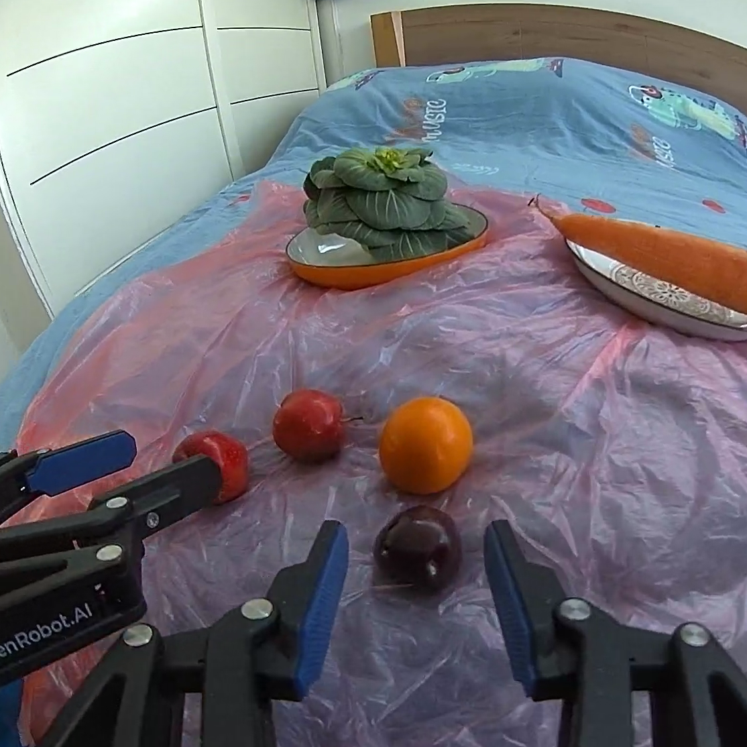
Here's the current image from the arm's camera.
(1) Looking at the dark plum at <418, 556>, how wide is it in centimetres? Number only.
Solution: 3.0
